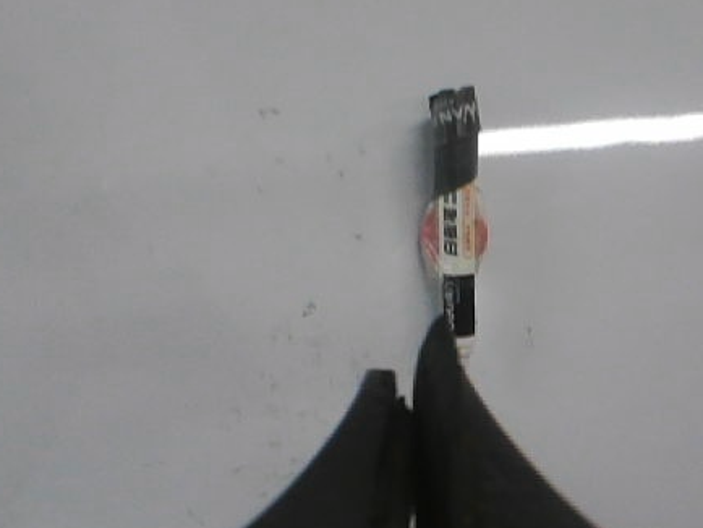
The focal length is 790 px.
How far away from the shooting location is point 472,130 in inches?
12.92

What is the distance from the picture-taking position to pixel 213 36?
36.2 cm

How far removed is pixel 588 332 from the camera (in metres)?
0.364

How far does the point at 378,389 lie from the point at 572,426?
0.917 feet

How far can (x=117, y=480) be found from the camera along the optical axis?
395mm

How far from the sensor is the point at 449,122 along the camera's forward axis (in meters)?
0.328

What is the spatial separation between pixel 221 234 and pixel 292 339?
59 mm

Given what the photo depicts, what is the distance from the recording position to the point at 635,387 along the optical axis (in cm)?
36.6

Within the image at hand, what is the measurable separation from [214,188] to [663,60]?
21.1 centimetres

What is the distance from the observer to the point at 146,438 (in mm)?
391

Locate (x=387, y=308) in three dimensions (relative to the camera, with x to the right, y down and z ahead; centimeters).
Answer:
(1.7, 2.1, 37.2)

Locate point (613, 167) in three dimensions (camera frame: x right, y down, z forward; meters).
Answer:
(0.119, -0.044, 0.353)

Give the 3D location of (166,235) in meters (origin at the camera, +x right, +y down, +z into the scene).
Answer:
(-0.085, -0.013, 0.376)

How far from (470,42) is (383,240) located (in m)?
0.098

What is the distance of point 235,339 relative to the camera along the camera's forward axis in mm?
380

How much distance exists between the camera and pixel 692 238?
35.4 centimetres

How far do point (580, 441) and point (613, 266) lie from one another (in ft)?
0.278

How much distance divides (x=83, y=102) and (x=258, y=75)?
3.16 inches

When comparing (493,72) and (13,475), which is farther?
(13,475)

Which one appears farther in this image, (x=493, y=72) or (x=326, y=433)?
(x=326, y=433)
